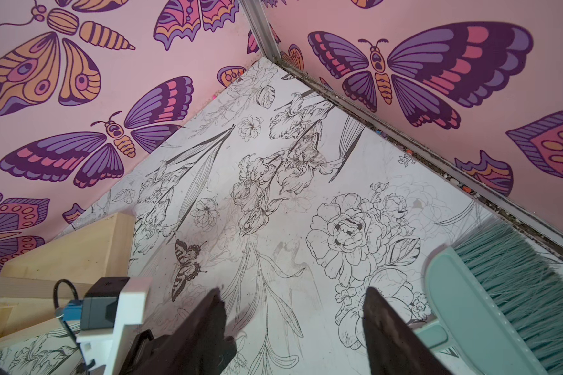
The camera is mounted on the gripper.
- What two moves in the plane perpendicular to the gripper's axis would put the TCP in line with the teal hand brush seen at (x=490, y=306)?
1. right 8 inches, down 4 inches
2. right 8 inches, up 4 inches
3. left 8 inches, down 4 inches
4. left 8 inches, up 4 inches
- 1
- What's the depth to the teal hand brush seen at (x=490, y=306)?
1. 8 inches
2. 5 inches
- 1
